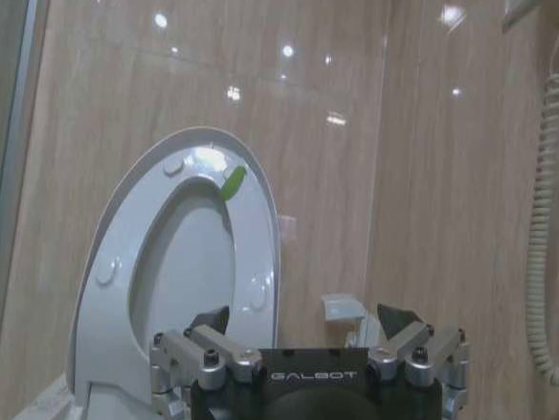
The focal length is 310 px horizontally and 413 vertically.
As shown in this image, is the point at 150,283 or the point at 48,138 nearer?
the point at 150,283

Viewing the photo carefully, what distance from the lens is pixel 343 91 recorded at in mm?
998

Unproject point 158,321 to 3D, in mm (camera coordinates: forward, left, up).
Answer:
(649, 253, -174)

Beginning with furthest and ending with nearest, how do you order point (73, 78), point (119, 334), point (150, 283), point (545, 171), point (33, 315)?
1. point (73, 78)
2. point (33, 315)
3. point (150, 283)
4. point (119, 334)
5. point (545, 171)

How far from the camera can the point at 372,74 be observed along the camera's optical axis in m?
1.014

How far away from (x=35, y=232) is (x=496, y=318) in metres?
1.125

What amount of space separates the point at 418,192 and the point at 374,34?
1.707ft

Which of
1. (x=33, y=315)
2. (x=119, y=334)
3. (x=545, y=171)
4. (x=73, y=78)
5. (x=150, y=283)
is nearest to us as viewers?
(x=545, y=171)

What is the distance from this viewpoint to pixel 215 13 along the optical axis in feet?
3.309

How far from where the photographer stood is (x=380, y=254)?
35.05 inches

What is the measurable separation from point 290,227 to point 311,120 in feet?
0.872

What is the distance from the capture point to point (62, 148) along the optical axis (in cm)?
95.0

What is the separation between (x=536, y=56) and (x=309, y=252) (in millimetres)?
619

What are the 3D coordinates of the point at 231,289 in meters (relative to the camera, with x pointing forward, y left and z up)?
(0.680, 0.106, -0.129)

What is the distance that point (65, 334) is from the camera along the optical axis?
2.858 ft

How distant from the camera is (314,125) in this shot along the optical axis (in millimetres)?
976

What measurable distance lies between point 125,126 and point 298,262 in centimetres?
61.0

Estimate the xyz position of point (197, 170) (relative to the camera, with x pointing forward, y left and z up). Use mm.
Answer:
(690, 180, 66)

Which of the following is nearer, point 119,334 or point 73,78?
point 119,334

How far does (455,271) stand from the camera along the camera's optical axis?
536 millimetres

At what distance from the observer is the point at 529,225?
1.286ft

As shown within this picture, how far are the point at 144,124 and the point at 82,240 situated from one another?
1.018ft
